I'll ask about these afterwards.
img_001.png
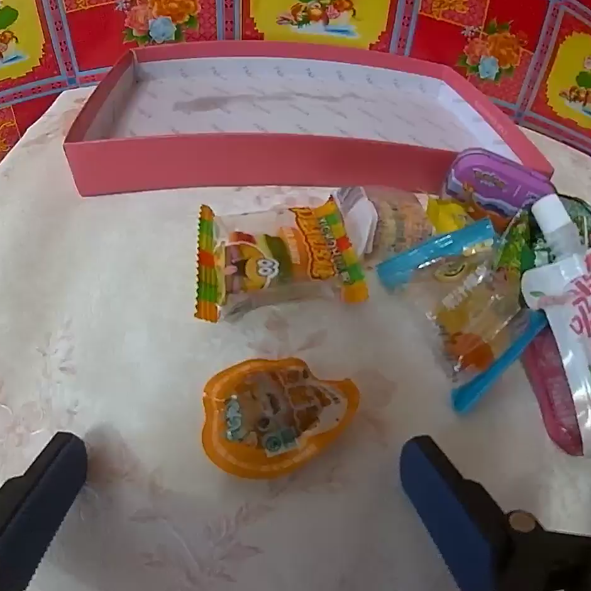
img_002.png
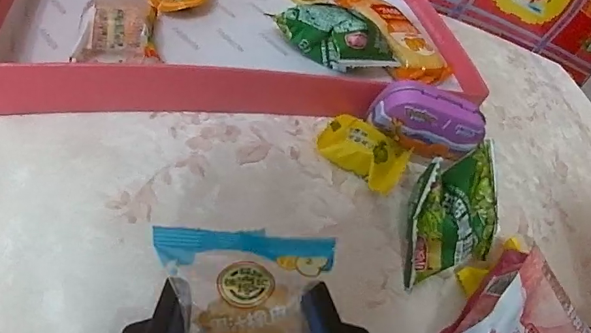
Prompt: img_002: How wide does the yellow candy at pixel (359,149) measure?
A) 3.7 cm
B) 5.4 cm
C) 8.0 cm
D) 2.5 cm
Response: D

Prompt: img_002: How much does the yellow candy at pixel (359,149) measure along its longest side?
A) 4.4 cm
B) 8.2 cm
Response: A

